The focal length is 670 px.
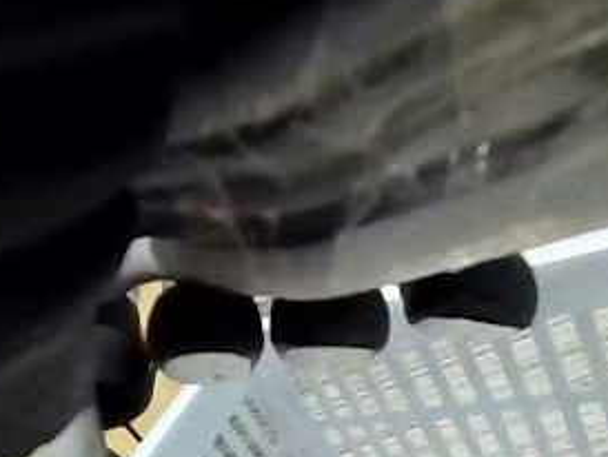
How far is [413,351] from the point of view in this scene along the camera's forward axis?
28.4 centimetres

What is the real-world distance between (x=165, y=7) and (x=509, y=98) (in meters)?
0.033

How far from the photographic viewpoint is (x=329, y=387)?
1.019 feet

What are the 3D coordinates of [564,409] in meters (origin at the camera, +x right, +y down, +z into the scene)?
(0.101, 0.071, 0.273)

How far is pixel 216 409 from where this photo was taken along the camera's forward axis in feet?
0.946

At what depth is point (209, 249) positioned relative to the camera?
8.9 centimetres

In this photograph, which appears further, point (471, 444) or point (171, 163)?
point (471, 444)

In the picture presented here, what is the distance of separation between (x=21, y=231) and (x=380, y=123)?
1.46 inches

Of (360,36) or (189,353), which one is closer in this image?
(360,36)

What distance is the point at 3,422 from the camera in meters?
0.067

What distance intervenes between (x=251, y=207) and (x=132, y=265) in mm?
24

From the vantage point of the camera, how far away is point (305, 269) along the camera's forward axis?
90 mm

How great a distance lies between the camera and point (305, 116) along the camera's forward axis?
72 mm

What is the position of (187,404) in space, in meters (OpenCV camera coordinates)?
(-0.049, 0.074, 0.274)

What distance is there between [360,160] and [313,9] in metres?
0.018

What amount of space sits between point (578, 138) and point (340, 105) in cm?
2.3

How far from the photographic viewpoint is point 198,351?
0.112m

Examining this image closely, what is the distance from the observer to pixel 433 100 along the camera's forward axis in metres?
0.071

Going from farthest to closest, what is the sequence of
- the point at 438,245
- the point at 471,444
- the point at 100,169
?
the point at 471,444, the point at 438,245, the point at 100,169

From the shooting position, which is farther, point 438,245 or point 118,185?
point 438,245

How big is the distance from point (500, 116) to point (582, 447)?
0.248 metres

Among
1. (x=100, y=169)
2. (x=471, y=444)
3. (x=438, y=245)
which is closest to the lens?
(x=100, y=169)

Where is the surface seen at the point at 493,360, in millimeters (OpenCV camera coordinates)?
(74, 52, 273)
